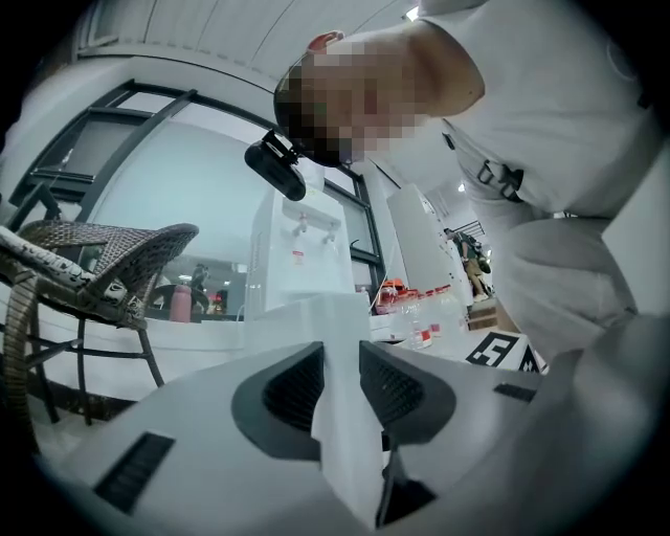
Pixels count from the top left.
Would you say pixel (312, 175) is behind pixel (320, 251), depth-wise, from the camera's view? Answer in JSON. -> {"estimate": true}
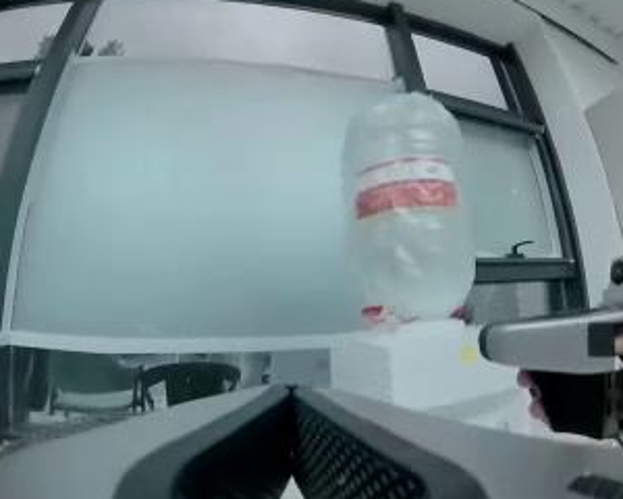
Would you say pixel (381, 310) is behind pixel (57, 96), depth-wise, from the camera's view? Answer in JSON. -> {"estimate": false}
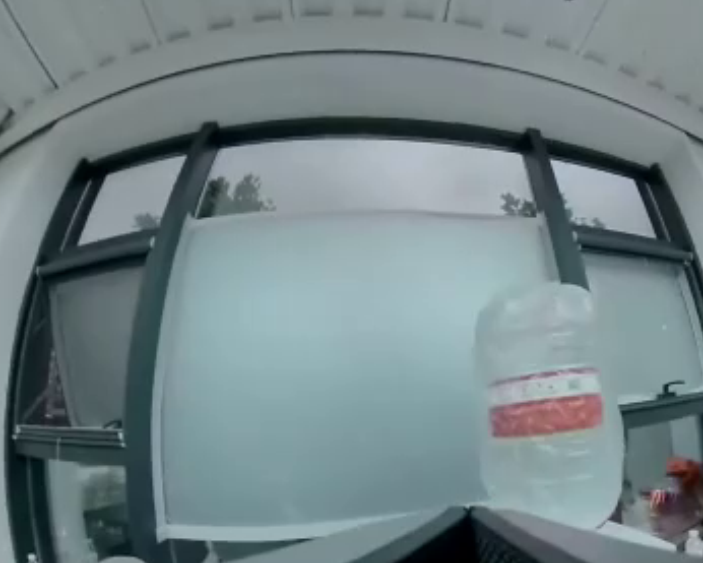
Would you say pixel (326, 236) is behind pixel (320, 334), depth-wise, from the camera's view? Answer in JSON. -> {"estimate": true}
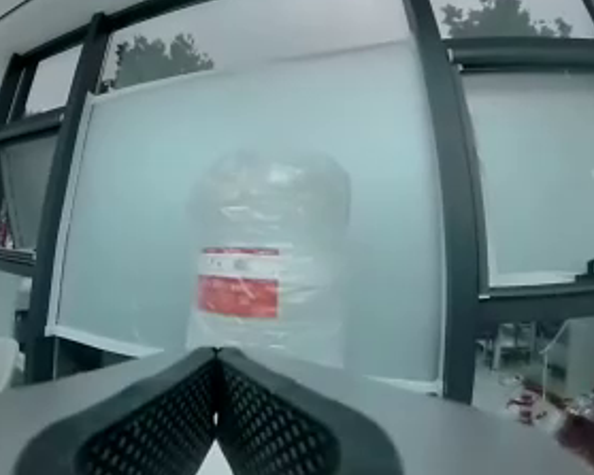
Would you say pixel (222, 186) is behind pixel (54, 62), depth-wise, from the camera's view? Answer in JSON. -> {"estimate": false}
